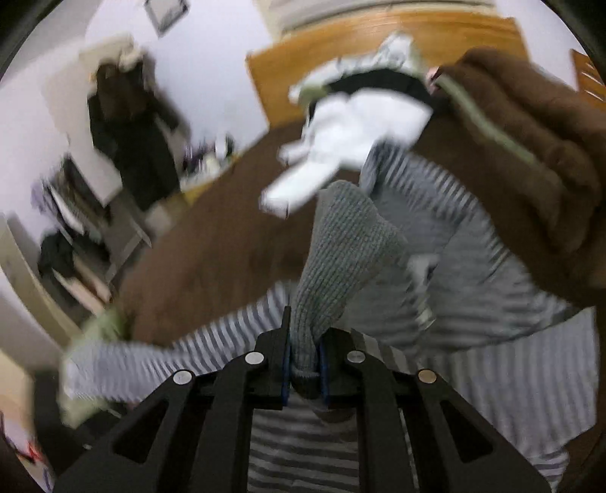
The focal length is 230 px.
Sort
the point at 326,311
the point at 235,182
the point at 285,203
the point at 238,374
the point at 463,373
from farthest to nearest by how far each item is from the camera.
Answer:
1. the point at 235,182
2. the point at 285,203
3. the point at 463,373
4. the point at 326,311
5. the point at 238,374

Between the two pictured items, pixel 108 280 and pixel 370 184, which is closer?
pixel 370 184

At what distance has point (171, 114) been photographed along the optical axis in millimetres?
1284

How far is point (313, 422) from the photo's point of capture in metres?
0.190

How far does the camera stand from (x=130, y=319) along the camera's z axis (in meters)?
0.424

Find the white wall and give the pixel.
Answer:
[212,57]

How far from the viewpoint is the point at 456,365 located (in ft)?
0.562

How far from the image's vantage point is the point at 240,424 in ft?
0.150

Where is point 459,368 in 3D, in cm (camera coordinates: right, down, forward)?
(15.5, 11.7, 16.8)

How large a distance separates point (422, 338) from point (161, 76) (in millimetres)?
2065

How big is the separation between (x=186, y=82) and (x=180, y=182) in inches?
29.93

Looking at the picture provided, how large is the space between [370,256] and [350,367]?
4.3cm

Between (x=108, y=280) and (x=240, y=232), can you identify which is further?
(x=108, y=280)

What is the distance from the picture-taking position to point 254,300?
365 millimetres

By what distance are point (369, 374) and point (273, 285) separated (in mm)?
317

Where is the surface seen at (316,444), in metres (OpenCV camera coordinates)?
(0.014, 0.194, 0.170)

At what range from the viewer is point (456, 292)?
9.06 inches

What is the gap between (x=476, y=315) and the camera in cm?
19.5
